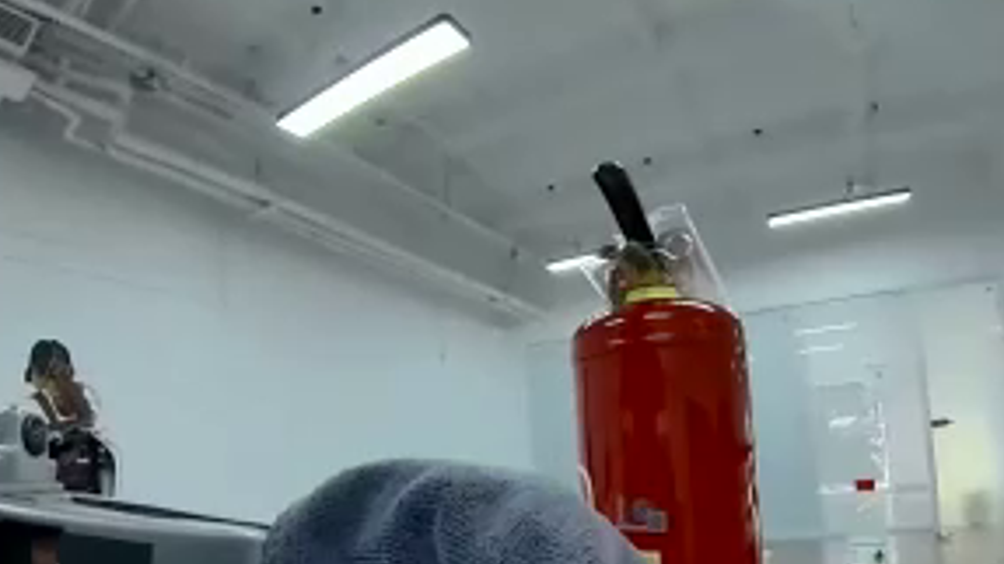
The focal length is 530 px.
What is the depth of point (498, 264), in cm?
573.7
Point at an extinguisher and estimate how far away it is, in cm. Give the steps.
Position in the image: (669, 453)
Endpoints: (577, 407), (745, 394)
Span in the image = √((745 − 577)² + (407 − 394)²) = 169 px
Physical span ≈ 11.3 cm
Depth = focal length × physical span ÷ span in the image = 530 × 11.3 ÷ 169 = 35.4 cm
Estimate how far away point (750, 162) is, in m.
4.65
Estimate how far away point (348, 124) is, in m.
3.93
